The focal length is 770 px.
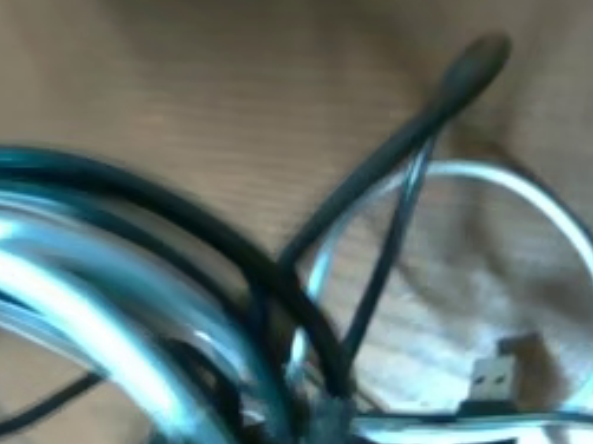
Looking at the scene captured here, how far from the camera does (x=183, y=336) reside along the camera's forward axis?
0.097 m

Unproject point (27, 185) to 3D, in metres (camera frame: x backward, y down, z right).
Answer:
(-0.099, -0.005, -0.036)

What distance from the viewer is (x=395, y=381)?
23.1 cm

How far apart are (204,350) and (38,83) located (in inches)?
10.02

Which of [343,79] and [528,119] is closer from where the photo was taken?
[528,119]

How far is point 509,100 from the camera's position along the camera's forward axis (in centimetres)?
20.7

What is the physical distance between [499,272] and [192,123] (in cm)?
11.9

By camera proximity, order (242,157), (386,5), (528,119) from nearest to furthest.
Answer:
(528,119) → (386,5) → (242,157)

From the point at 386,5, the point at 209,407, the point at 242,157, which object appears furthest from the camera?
the point at 242,157

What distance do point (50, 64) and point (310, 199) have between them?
5.55 inches

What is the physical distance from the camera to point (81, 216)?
0.099m

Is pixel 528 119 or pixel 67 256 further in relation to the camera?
pixel 528 119

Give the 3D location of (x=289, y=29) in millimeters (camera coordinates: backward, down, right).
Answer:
(-246, -62, -3)

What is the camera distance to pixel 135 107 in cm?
28.6

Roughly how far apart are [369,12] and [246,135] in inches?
2.28

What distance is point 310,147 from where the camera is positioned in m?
0.243

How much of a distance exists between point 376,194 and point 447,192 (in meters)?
0.022

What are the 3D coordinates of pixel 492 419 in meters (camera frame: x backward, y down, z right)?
(-0.205, 0.051, 0.051)

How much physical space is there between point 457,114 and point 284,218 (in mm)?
66

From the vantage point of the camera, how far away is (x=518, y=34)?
0.674ft

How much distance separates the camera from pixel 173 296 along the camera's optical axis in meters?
0.097

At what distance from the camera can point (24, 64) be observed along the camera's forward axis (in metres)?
0.324

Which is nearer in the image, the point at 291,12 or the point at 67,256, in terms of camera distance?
the point at 67,256
